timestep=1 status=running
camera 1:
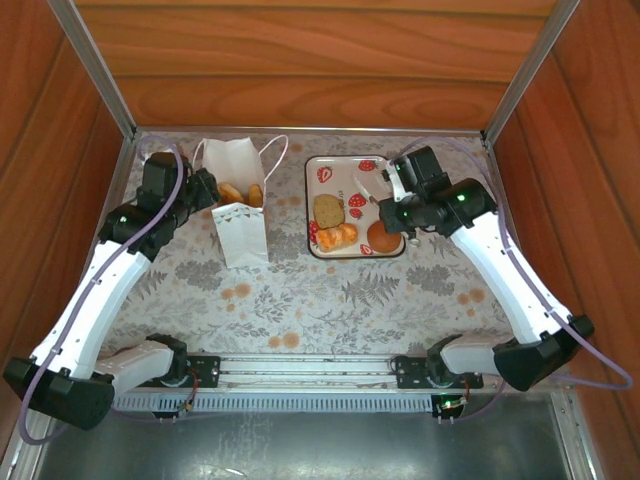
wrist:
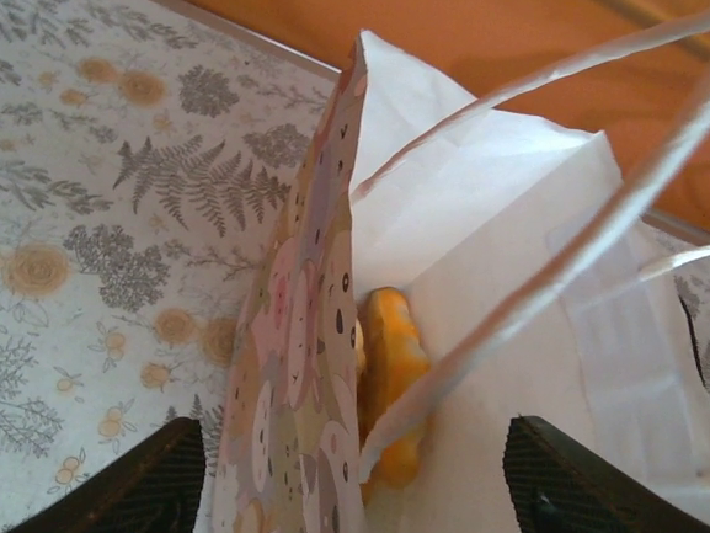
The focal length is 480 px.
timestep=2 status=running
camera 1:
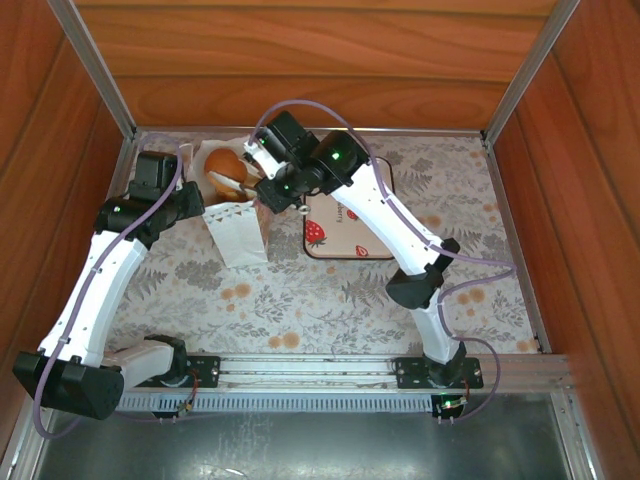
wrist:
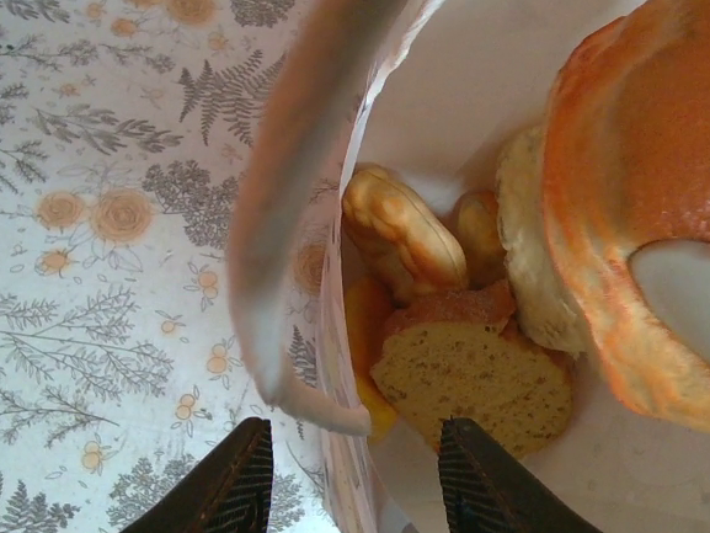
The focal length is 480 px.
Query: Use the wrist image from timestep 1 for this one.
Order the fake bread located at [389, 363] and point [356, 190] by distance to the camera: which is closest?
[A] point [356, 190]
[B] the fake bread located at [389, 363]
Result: [A] point [356, 190]
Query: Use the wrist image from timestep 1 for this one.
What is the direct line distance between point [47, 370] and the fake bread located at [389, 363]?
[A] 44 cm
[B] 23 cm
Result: [B] 23 cm
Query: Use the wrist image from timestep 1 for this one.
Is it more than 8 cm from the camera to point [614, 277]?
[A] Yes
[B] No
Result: [A] Yes
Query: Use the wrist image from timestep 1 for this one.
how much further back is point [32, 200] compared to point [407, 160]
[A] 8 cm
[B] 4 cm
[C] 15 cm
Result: [C] 15 cm
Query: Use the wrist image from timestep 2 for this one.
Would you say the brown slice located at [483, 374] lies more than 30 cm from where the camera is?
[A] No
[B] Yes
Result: [A] No
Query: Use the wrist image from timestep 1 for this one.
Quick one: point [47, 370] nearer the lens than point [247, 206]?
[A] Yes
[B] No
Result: [A] Yes
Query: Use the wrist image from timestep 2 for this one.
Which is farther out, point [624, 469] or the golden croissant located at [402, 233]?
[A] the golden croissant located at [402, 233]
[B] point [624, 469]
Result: [A] the golden croissant located at [402, 233]
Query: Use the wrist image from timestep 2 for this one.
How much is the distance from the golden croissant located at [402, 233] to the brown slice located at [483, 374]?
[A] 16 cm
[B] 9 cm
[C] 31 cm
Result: [B] 9 cm
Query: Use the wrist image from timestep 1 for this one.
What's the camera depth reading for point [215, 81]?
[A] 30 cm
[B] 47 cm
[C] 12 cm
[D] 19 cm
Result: [B] 47 cm
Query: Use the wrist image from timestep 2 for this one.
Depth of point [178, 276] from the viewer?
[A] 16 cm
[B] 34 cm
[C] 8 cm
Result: [B] 34 cm
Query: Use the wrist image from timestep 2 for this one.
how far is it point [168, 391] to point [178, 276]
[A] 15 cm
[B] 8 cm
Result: [B] 8 cm
